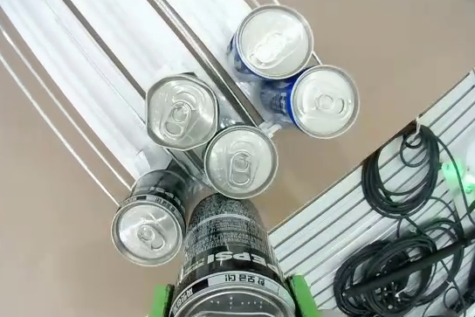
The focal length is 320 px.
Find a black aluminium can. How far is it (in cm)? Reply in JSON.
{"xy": [232, 314], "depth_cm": 12.0}
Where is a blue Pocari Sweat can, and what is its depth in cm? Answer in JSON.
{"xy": [317, 99], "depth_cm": 20.3}
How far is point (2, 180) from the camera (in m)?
0.34
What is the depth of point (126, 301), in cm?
41.7
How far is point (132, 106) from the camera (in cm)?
32.0
